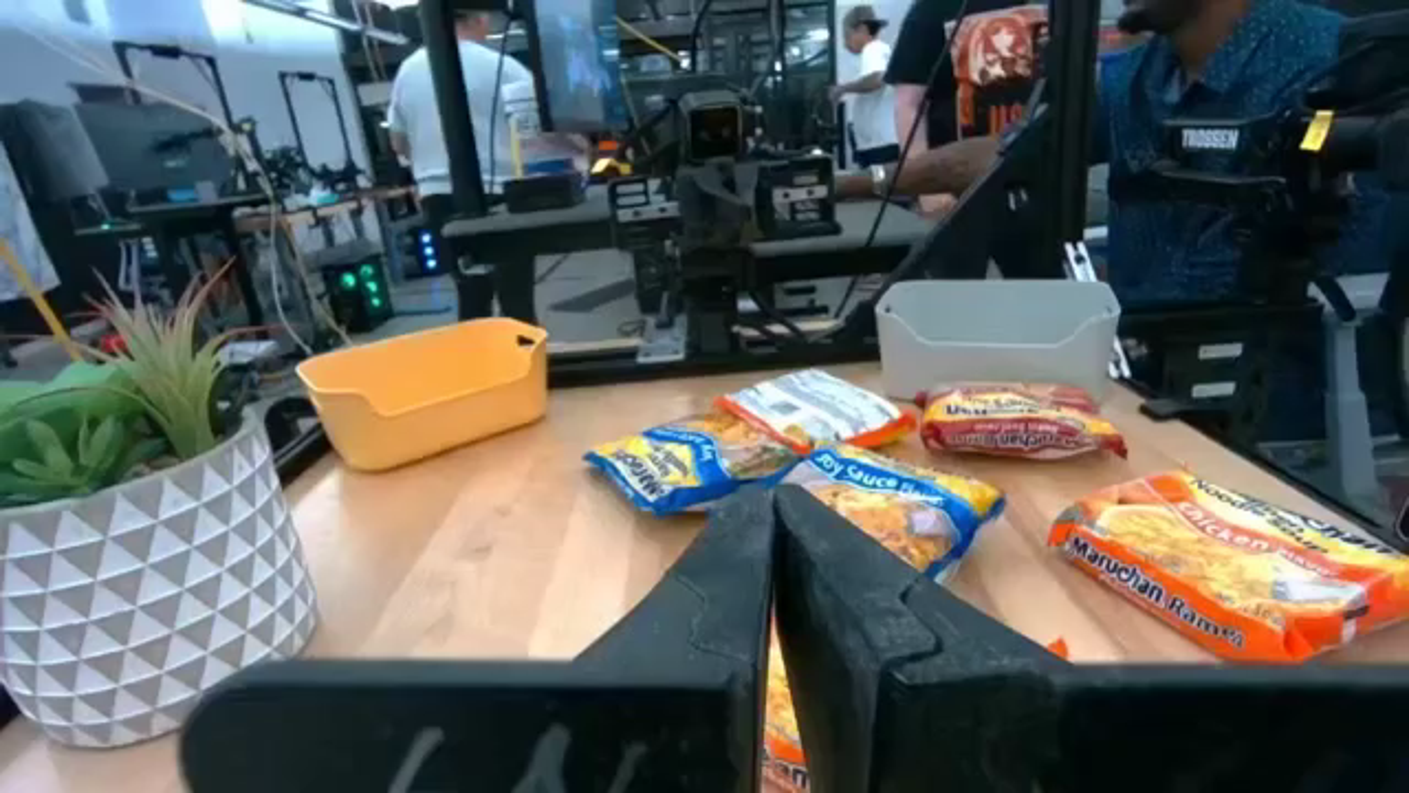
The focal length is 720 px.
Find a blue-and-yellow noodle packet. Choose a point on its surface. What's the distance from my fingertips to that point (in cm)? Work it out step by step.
Where the fingertips would meet: at (776, 528), depth ≈ 11.0 cm
Blue-and-yellow noodle packet: at (921, 507), depth ≈ 37.8 cm
Forward = object depth − fingertip depth = 37.8 − 11.0 = 26.8 cm
Right of the fingertips ≈ 10.2 cm
Down from the fingertips ≈ 3.6 cm
Straight-line distance = √(forward² + right² + down²) = √(26.8² + 10.2² + 3.6²) = 28.9 cm
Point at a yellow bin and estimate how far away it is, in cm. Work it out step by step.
Pixel: (481, 395)
Edge pixels: (323, 419), (545, 363)
Span in the image = √((545 − 323)² + (419 − 363)²) = 229 px
Physical span ≈ 18.5 cm
Distance from the camera = focal length × physical span ÷ span in the image = 720 × 18.5 ÷ 229 = 58.2 cm
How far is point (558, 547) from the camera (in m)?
0.456
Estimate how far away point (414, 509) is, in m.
0.524
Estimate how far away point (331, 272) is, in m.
4.465
